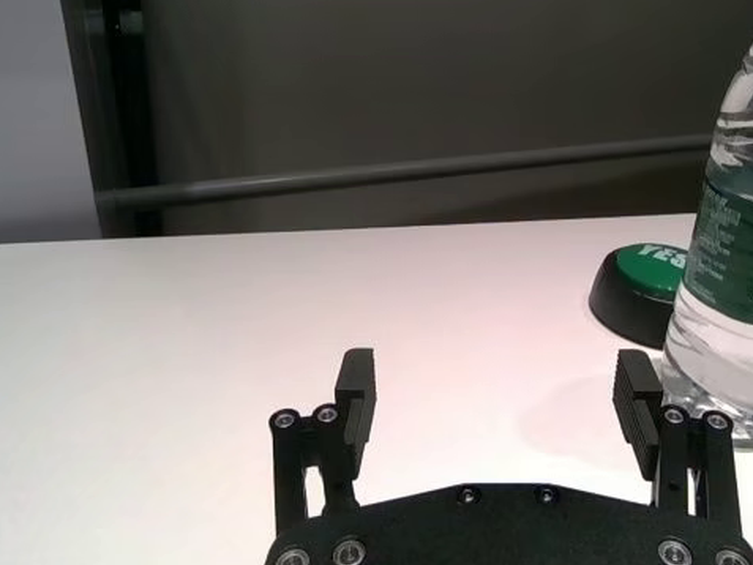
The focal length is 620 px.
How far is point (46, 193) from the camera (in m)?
0.463
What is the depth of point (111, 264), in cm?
42.3
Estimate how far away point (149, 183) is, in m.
0.871
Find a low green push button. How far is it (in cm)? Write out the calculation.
Location: (638, 278)
Edges: (622, 334), (648, 243)
Apparent size = sqrt((648 - 622)**2 + (334 - 243)**2) = 95 px
Real size ~ 6.1 cm
Depth = focal length * real size / apparent size = 620 * 6.1 / 95 = 39.8 cm
